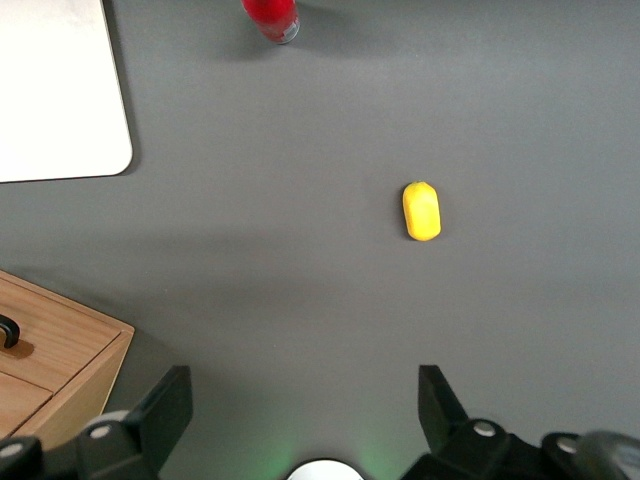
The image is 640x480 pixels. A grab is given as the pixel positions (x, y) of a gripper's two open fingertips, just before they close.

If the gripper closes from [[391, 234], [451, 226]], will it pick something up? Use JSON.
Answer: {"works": true}

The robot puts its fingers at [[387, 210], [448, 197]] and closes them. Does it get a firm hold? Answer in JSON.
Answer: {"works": true}

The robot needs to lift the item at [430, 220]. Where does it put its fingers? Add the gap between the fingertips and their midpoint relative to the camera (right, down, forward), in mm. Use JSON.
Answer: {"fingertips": [[396, 213], [441, 205]], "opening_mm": 63, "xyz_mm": [131, -43, 536]}

